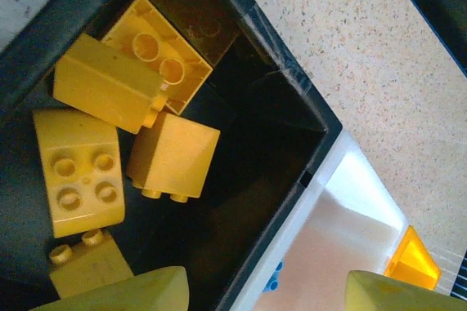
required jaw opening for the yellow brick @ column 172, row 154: 4.1 centimeters
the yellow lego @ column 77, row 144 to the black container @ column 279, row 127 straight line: 9.9 centimeters
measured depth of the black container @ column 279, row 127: 17.6 centimeters
